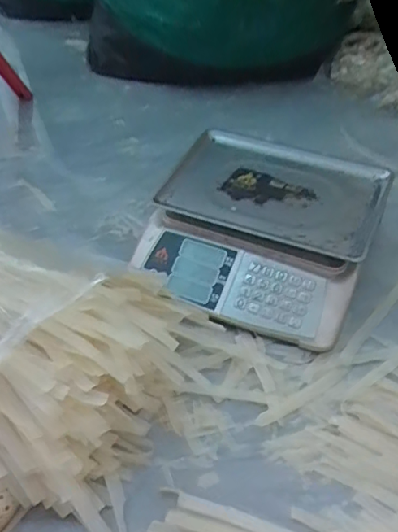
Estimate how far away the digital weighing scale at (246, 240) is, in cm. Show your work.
Endpoints: (153, 195), (362, 262)
Physical span ≈ 36.2 cm
Span in pixels = sqrt((362 - 153)^2 + (262 - 195)^2) = 219 px
Focal length ≈ 520 px
Depth = focal length * physical span / span in pixels = 520 * 36.2 / 219 = 86.0 cm
